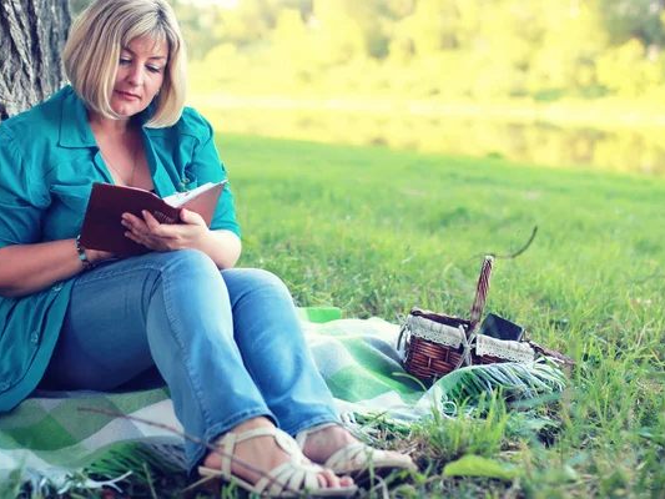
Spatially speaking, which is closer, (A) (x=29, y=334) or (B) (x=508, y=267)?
(A) (x=29, y=334)

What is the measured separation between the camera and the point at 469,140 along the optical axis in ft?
49.1

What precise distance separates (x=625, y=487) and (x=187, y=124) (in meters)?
1.59

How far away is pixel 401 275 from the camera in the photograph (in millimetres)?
3640

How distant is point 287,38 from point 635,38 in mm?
17337

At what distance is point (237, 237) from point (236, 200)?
3.38 metres

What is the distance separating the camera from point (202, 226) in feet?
6.76

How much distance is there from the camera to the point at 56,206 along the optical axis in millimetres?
2167

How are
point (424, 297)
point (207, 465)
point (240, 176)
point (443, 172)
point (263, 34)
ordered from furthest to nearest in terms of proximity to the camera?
point (263, 34) → point (443, 172) → point (240, 176) → point (424, 297) → point (207, 465)

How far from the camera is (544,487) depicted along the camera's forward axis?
63.4 inches

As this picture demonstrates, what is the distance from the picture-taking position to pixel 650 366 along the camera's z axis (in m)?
2.71

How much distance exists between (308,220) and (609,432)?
2.88 meters

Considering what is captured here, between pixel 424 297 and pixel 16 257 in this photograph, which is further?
pixel 424 297

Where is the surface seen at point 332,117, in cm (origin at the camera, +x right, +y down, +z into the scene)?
(0, -344, 2081)

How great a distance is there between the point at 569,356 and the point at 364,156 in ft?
24.8

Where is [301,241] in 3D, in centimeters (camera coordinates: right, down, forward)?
(-17, -4, 423)

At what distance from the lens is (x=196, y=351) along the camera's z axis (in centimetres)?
171

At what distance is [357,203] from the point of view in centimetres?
581

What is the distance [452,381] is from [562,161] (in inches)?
404

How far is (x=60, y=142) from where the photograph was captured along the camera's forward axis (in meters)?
2.18

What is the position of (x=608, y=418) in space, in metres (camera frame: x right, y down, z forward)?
(0.76, 0.47, 2.22)

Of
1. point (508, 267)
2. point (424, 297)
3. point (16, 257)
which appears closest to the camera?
point (16, 257)

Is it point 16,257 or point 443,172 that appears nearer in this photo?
point 16,257
